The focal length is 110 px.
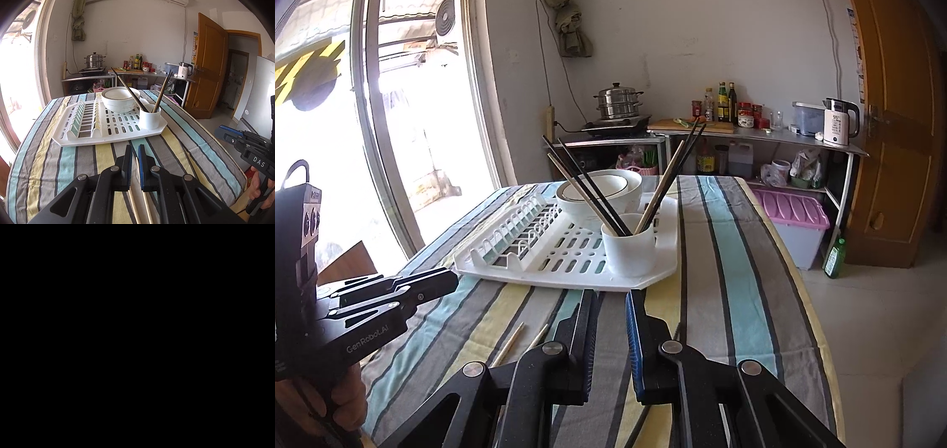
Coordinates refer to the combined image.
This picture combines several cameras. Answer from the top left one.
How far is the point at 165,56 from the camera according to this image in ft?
4.856

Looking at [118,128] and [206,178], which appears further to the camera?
[118,128]

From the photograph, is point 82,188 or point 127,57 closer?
point 82,188

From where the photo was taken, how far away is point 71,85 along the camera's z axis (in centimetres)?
126.9

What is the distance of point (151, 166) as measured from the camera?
8.3 centimetres

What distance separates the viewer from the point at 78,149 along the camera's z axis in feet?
0.832

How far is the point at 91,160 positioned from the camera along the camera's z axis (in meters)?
0.232

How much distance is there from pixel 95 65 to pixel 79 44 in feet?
2.009

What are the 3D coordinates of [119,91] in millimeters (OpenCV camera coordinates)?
(-74, -127, 448)

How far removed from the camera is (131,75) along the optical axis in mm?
1527

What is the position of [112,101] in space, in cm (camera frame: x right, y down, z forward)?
(-8.0, -6.5, 34.9)

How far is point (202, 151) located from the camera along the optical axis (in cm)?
28.1

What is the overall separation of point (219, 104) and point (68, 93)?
3.906 m

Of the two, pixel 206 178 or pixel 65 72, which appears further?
pixel 65 72

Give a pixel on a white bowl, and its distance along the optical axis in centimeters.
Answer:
(120,101), 35.0 centimeters

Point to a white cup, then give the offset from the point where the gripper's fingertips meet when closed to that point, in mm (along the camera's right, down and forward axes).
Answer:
[150,117], offset (42, -44, 183)

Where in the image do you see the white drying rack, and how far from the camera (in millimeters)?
[110,132], 320 millimeters

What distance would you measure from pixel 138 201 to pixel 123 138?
0.171 m

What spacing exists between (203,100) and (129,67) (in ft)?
4.613

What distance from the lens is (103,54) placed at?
1375 mm
